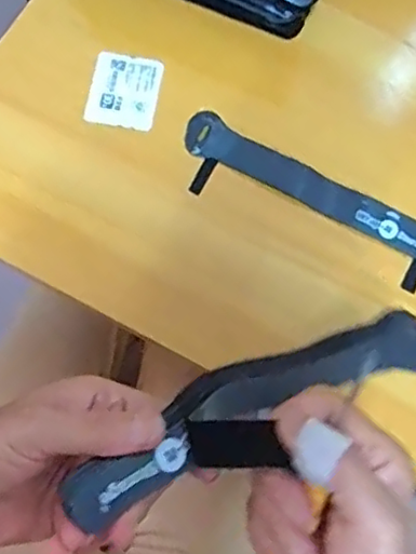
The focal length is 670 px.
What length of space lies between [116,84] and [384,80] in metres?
0.204

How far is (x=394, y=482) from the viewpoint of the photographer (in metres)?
0.269

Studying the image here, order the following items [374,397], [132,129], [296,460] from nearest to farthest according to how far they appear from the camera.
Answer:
1. [296,460]
2. [374,397]
3. [132,129]

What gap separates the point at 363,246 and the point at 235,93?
150 mm

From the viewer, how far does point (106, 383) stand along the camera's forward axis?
0.300m

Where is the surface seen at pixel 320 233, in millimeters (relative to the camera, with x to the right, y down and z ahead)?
(77, -30, 464)

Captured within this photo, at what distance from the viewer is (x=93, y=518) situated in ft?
0.826

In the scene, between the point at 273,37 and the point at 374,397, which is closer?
the point at 374,397

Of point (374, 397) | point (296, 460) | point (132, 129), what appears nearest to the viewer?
point (296, 460)

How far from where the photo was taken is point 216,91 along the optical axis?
0.498 metres

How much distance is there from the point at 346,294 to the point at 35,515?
0.257 m

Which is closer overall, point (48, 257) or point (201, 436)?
point (201, 436)

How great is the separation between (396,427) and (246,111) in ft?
0.806

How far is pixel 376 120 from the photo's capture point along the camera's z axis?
1.674ft

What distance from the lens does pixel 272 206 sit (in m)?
0.467

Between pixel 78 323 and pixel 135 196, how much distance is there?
128mm

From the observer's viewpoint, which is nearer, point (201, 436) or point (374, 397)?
point (201, 436)

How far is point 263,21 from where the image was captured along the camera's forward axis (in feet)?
1.658

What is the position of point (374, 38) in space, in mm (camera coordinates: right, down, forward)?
(127, -183, 514)

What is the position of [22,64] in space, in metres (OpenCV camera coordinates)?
(-0.144, -0.165, 0.508)

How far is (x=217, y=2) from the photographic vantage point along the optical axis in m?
0.504

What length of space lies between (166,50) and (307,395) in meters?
0.331

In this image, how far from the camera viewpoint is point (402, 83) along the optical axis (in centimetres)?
51.4
